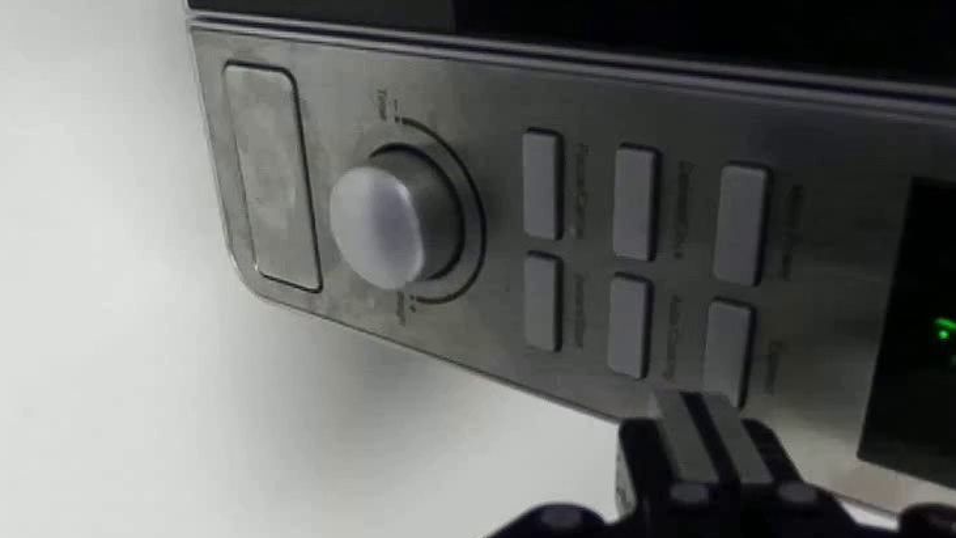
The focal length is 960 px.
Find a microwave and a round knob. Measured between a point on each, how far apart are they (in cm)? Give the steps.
Microwave: pixel (871, 152), depth: about 14.9 cm
Round knob: pixel (394, 208), depth: about 20.6 cm
Gap across the image: about 8.2 cm
Depth gap = 20.6 - 14.9 = 5.7 cm
Straight-line distance = sqrt(gap across the image^2 + depth gap^2) = sqrt(8.2^2 + 5.7^2) = 10.0 cm
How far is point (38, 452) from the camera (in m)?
0.244
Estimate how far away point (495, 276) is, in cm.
21.0
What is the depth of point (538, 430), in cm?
45.8
